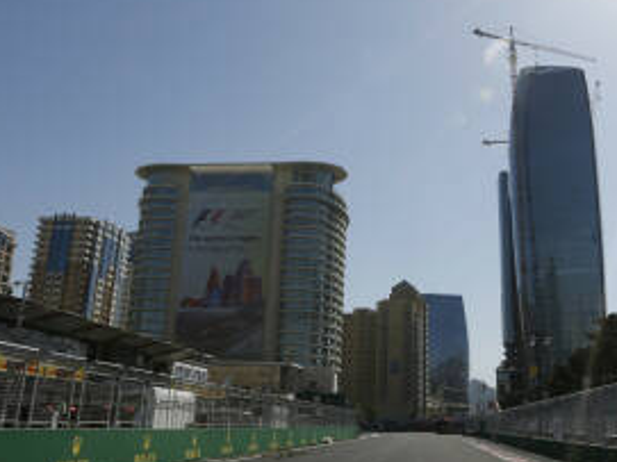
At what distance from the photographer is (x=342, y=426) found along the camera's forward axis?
64.1 meters

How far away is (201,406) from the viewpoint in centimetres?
2427

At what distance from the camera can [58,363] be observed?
15084 mm

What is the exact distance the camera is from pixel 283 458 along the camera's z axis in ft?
86.1

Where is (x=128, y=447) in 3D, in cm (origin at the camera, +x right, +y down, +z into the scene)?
(-438, 542, 1740)

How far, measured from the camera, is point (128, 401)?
19304 millimetres

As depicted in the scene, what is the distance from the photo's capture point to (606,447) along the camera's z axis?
18.6 m

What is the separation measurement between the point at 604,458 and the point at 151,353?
3424 cm

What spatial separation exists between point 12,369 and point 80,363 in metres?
1.69

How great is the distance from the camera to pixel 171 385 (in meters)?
19.8

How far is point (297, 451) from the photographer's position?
33.3 metres

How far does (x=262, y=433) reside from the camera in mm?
30481

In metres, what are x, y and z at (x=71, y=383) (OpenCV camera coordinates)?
(-5.47, 3.58, 16.47)

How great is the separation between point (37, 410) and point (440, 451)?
23456 mm

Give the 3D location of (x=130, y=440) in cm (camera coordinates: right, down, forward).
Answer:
(-437, 530, 1756)
